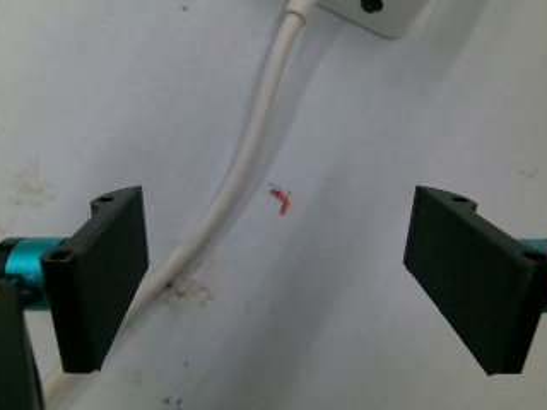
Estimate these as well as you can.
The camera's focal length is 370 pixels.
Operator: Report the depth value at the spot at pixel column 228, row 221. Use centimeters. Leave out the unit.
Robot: 15.3
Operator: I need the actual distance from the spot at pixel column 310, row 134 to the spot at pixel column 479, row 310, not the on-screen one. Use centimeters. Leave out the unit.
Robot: 9.6
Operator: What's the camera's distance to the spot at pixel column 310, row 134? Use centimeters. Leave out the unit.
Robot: 15.7
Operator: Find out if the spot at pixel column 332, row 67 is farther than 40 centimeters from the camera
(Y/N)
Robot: N.
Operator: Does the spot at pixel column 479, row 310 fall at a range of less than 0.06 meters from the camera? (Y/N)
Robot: N.
